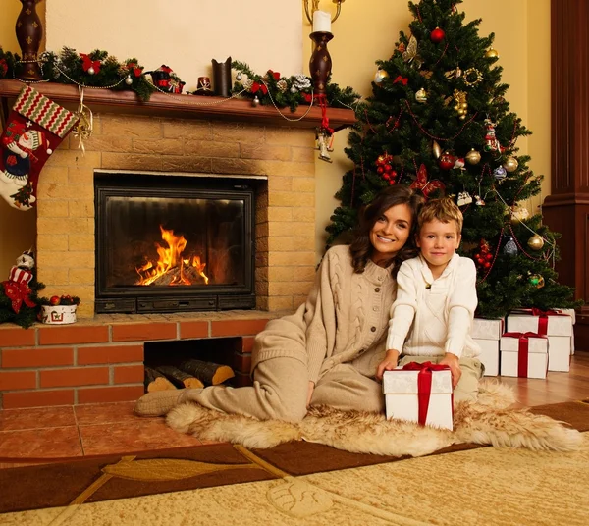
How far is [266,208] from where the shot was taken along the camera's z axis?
3.06m

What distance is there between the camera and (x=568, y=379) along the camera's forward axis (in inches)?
117

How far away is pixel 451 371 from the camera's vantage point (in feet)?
6.45

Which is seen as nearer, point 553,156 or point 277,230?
point 277,230

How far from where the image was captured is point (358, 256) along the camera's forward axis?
7.90 feet

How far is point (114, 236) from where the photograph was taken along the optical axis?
2934 mm

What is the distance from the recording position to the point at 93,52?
2.54 m

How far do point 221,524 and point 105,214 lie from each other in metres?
1.87

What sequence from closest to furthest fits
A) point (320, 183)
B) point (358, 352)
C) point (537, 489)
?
point (537, 489) < point (358, 352) < point (320, 183)

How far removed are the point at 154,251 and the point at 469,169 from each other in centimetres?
172

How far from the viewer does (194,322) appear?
272 centimetres

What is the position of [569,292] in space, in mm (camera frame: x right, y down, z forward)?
(1444, 157, 3244)

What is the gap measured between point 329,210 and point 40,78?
1711 mm

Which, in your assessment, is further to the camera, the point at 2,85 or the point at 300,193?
the point at 300,193

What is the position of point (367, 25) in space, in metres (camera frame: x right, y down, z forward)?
(0.44, -1.42, 3.70)

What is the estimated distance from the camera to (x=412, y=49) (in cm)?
341

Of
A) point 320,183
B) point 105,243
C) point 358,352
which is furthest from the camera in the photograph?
point 320,183

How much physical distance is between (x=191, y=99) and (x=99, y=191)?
0.62m

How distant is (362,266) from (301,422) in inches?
26.3

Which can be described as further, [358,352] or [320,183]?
[320,183]

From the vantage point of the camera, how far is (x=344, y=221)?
336cm

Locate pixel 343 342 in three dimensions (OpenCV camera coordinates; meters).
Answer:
(0.18, 0.30, 2.35)

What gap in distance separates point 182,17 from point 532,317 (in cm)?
226
